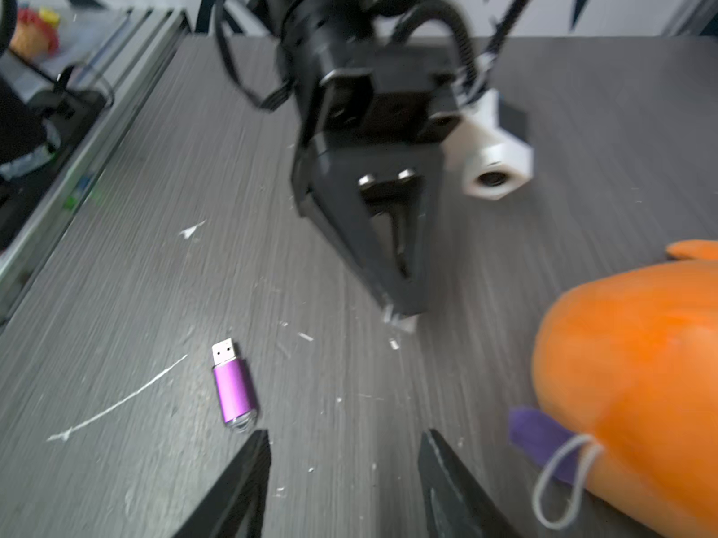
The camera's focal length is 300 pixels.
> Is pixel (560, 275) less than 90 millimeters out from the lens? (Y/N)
N
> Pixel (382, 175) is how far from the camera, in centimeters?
14.2
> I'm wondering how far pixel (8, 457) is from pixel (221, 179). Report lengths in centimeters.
21.6
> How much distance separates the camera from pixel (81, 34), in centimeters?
40.0
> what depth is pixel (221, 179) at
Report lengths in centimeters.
27.1
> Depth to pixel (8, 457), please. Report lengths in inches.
6.2
